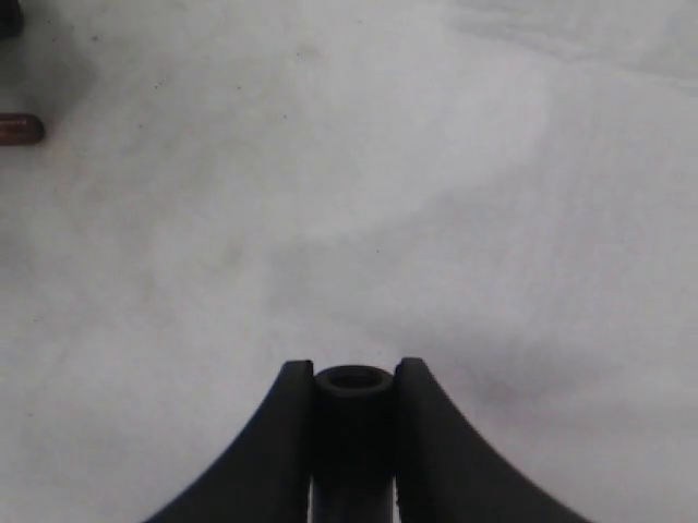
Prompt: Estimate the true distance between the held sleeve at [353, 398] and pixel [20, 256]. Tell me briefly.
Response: Straight-line distance, the held sleeve at [353, 398] to pixel [20, 256]: 132 mm.

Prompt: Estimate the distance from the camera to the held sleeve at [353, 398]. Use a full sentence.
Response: The camera sees the held sleeve at [353, 398] at a depth of 98 mm.

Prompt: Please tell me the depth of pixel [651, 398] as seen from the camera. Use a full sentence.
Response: The depth of pixel [651, 398] is 186 mm.

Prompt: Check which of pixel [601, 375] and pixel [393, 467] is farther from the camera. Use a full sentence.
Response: Of the pair pixel [601, 375] and pixel [393, 467], the one farther out is pixel [601, 375].

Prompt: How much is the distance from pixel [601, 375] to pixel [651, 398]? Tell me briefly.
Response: Straight-line distance, pixel [601, 375] to pixel [651, 398]: 20 mm.

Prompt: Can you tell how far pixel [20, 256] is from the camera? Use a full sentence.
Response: The depth of pixel [20, 256] is 173 mm.

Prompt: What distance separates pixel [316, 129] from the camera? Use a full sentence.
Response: From where the picture was taken, pixel [316, 129] is about 174 mm away.

